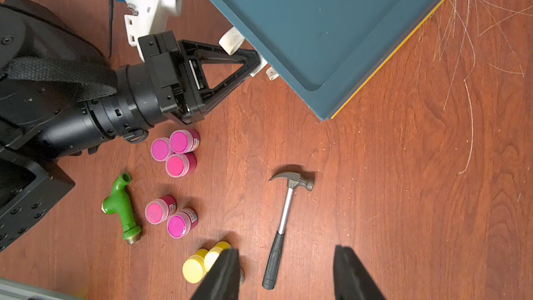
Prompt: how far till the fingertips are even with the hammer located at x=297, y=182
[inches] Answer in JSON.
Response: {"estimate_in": 9.2}

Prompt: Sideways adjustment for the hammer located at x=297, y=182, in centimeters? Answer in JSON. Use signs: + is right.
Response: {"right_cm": 1.1}

